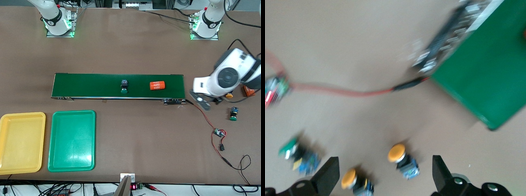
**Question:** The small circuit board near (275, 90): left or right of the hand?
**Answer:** left

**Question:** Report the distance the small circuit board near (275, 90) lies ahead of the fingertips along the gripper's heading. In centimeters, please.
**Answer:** 12.7

